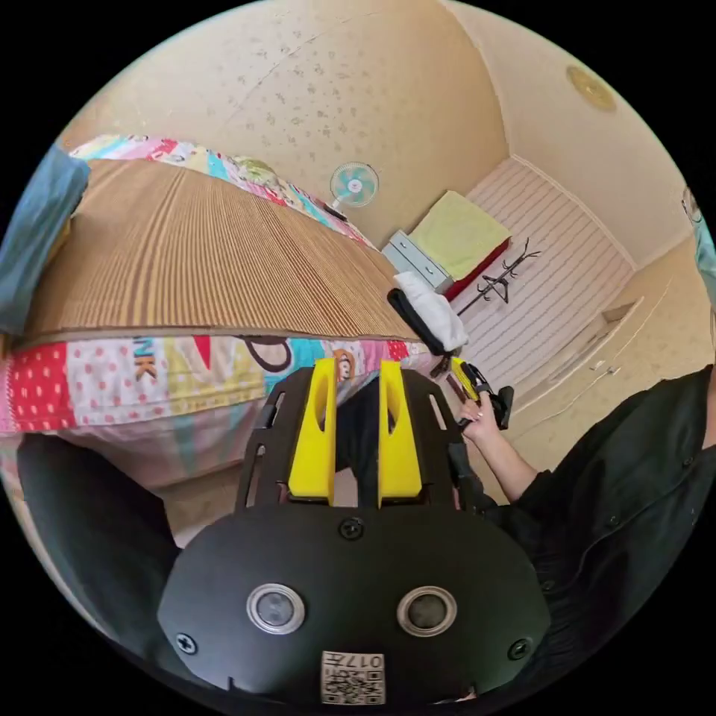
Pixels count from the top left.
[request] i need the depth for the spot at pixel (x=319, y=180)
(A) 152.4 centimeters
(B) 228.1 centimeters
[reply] (A) 152.4 centimeters
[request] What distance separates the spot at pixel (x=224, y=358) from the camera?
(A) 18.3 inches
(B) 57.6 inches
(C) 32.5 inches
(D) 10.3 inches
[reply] (D) 10.3 inches
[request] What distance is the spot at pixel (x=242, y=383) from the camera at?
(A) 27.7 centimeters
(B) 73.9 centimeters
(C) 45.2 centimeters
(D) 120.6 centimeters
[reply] (A) 27.7 centimeters
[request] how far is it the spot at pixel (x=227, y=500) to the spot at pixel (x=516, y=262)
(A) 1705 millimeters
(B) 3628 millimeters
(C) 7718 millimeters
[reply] (B) 3628 millimeters
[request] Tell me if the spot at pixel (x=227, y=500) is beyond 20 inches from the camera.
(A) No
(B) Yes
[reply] (B) Yes
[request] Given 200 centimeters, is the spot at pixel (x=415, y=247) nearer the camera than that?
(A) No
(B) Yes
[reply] (A) No
